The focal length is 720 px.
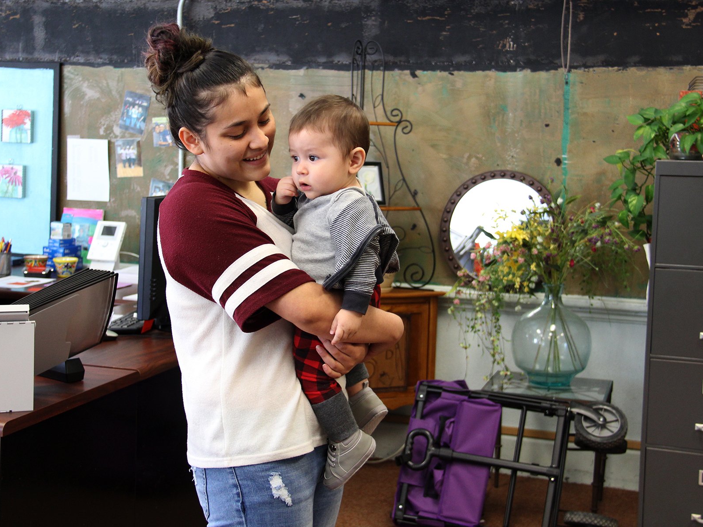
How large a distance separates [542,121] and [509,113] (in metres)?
0.16

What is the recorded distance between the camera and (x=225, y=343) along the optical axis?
4.00 feet

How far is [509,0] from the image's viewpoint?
11.5 feet

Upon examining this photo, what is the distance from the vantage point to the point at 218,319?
1217 mm

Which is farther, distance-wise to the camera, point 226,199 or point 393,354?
point 393,354

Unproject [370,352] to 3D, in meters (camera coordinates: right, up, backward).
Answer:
(0.04, -0.17, -1.40)

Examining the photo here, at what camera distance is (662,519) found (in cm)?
280

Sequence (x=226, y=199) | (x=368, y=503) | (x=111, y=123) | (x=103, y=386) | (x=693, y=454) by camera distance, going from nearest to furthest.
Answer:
1. (x=226, y=199)
2. (x=103, y=386)
3. (x=693, y=454)
4. (x=368, y=503)
5. (x=111, y=123)

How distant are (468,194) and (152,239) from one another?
5.90 feet

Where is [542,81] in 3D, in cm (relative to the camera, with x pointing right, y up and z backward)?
(92, 88, -349)

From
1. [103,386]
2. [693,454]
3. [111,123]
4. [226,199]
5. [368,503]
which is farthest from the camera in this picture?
[111,123]

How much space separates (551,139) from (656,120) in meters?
0.68

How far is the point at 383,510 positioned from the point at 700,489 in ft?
4.22

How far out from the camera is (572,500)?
3363 mm

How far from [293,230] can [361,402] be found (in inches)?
15.0

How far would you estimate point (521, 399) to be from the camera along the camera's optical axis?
2.95 m

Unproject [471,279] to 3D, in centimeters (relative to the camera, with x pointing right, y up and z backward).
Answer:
(59, -8, -355)

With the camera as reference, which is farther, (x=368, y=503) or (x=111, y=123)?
(x=111, y=123)

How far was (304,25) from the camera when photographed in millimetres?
3770

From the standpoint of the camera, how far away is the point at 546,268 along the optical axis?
122 inches

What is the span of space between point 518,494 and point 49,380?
2382mm

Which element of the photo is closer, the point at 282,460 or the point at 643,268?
the point at 282,460

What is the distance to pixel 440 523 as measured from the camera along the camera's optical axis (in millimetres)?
2986
